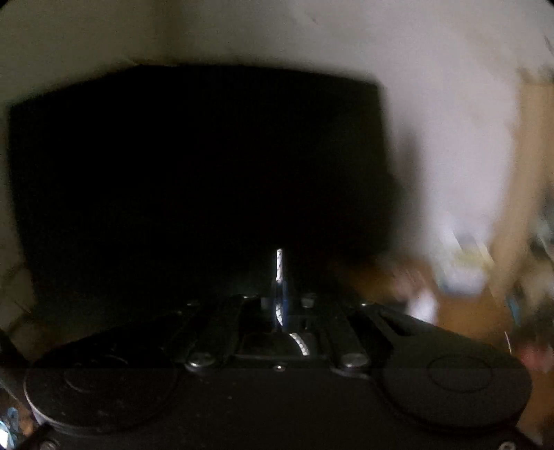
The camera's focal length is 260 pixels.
Input: Of the two, the spot at pixel <351, 417> and the spot at pixel <394, 17>, which one is farther back?
Output: In terms of distance to the camera, between the spot at pixel <351, 417> and the spot at pixel <394, 17> the larger belongs to the spot at pixel <394, 17>.
Input: How far is the spot at pixel <381, 30> from where the picture was taken?
Output: The spot at pixel <381, 30> has a depth from the camera of 43.8 cm.
Input: For this image, determine the depth of the spot at pixel <441, 191>.
Output: The spot at pixel <441, 191> sits 53.7 cm from the camera.
Input: distance camera the spot at pixel <343, 24>
Output: From the viewpoint of this photo, the spot at pixel <343, 24> is 45.9 cm away.
Input: If you stretched a string from the spot at pixel <343, 24> straight to the spot at pixel <441, 191>, how long would it be?
Output: As the crow flies, the spot at pixel <343, 24> to the spot at pixel <441, 191> is 46.6 cm.
Input: Depth reading at the spot at pixel <473, 289>?
Output: The camera is separated from the spot at pixel <473, 289> by 44.2 cm.
